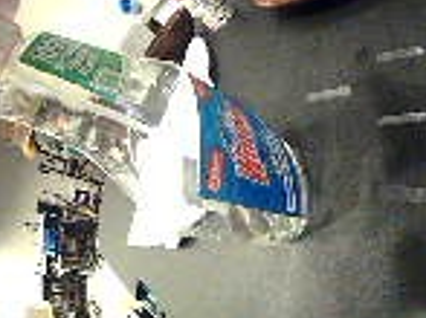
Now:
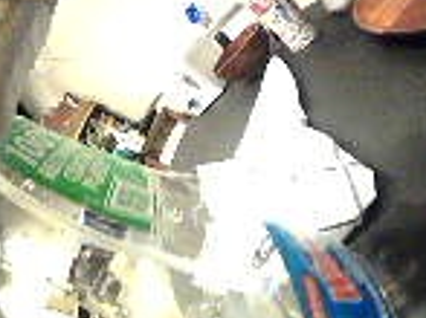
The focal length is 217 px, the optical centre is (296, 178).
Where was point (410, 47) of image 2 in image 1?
[303, 15]
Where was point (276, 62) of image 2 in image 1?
[196, 41]
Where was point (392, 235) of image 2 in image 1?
hidden
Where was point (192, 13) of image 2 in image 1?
[126, 4]
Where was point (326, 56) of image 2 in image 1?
[236, 31]
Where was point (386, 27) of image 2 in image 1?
[275, 0]
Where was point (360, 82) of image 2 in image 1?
[258, 51]
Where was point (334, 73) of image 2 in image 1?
[240, 46]
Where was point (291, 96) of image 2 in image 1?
[203, 70]
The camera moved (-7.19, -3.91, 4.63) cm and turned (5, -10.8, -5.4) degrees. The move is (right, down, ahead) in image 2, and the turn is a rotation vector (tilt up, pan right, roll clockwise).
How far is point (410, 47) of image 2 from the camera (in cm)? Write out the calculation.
In image 1: (303, 15)
Lens distortion: too large to triangulate
Estimated depth: about 24.8 cm
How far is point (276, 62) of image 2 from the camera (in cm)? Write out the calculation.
In image 1: (196, 41)
Lens distortion: too large to triangulate
Estimated depth: about 42.3 cm
